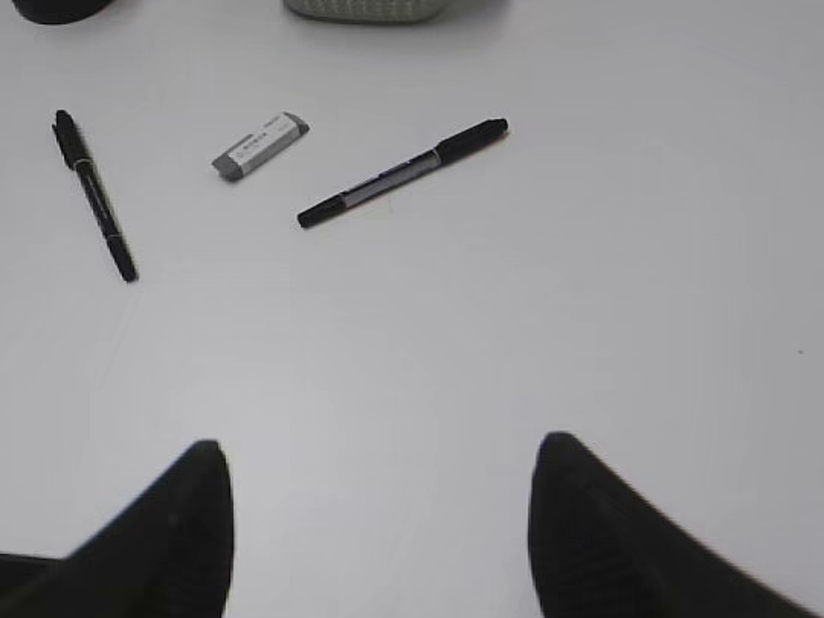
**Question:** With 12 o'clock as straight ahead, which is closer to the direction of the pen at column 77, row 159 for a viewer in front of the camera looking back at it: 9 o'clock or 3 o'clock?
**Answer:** 3 o'clock.

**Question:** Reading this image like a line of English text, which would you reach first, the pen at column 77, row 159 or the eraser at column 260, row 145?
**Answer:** The pen.

